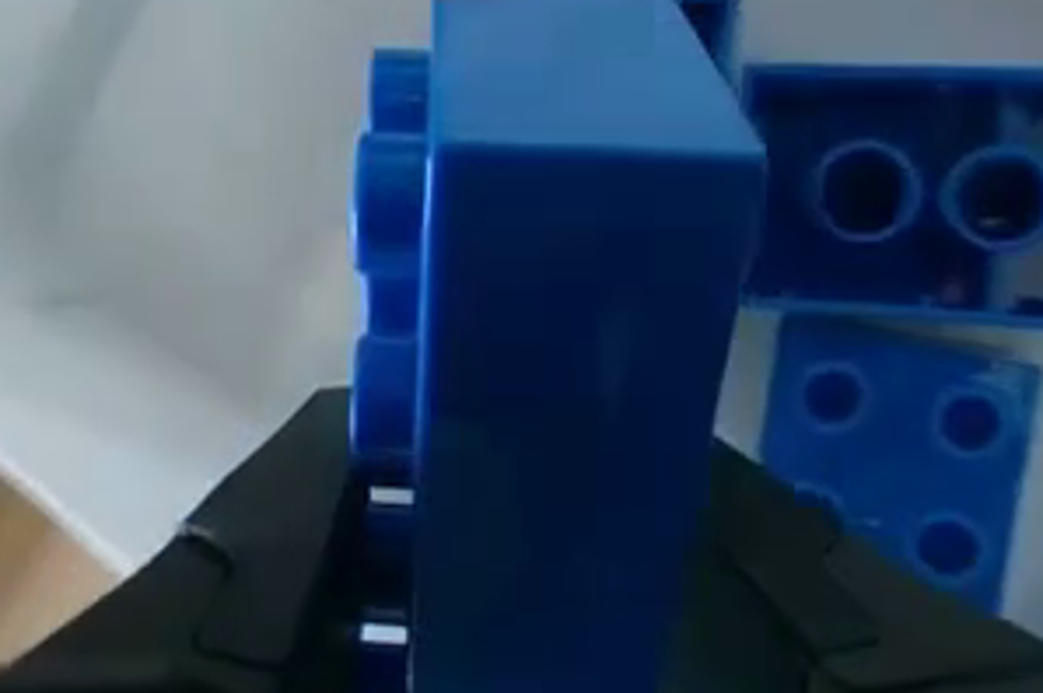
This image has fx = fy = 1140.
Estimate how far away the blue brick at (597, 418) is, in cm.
6.9
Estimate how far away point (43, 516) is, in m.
0.219
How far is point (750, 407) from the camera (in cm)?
16.4
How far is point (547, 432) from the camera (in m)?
0.071
